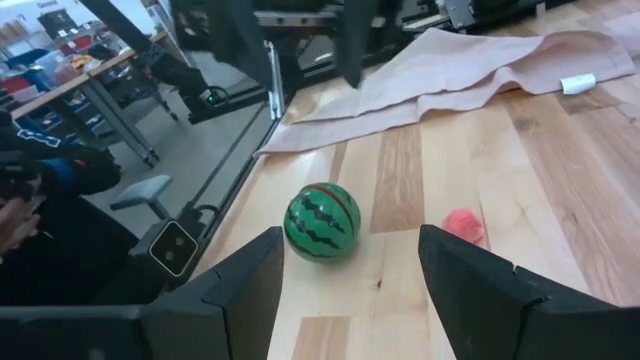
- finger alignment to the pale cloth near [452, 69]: 16.6 centimeters right, 4.4 centimeters up
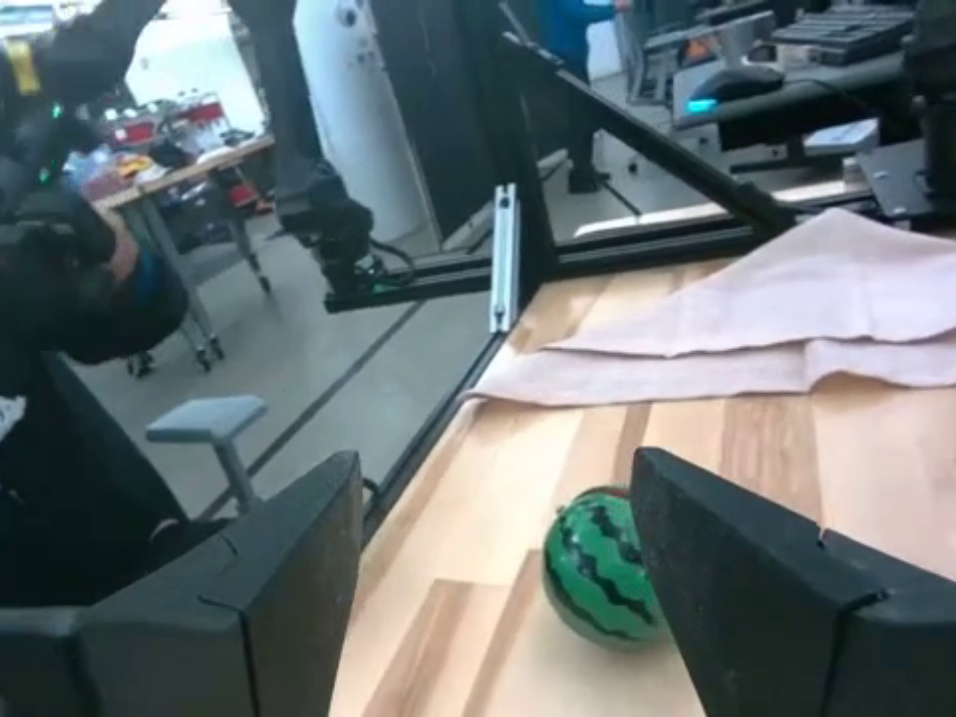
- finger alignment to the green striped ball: 5.0 centimeters right, 10.8 centimeters down
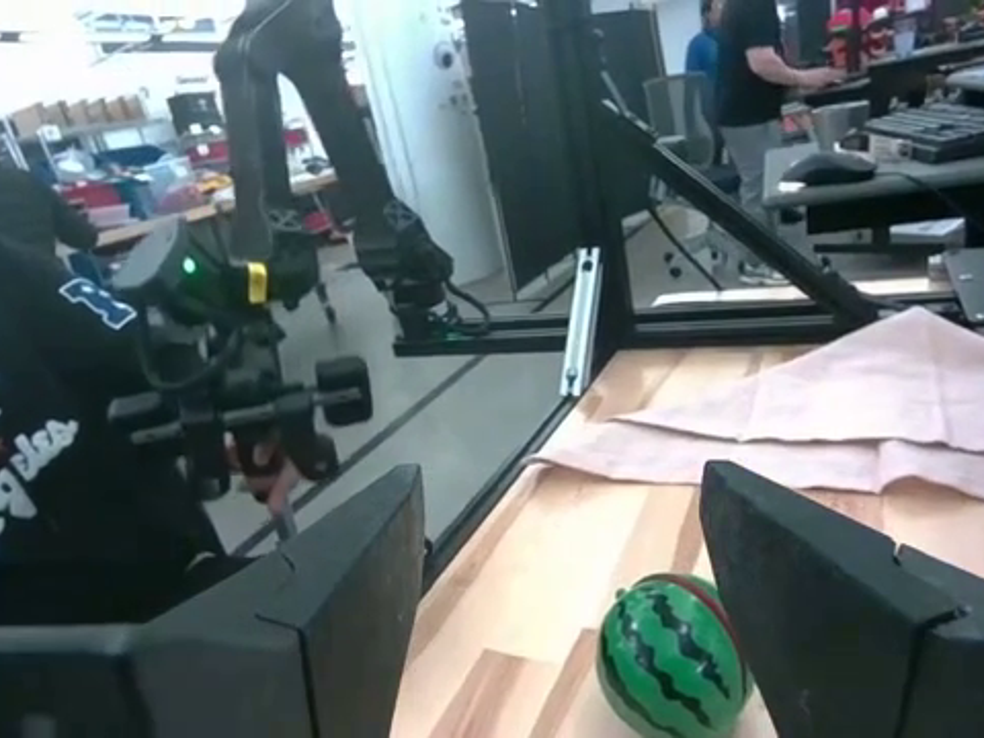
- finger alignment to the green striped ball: 5.2 centimeters right, 13.0 centimeters down
